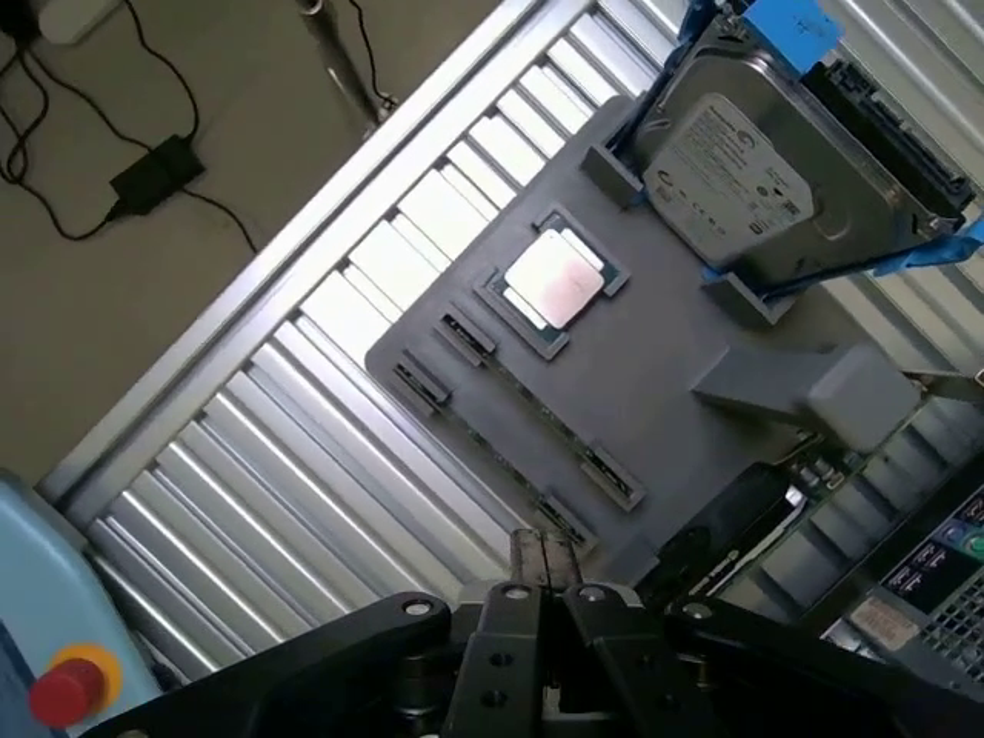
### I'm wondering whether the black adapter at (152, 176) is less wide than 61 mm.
no

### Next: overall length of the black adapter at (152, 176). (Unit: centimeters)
20.2

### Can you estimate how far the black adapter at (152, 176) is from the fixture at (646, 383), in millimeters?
1235

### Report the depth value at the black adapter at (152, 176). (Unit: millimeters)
1210

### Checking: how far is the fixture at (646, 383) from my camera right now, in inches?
13.1

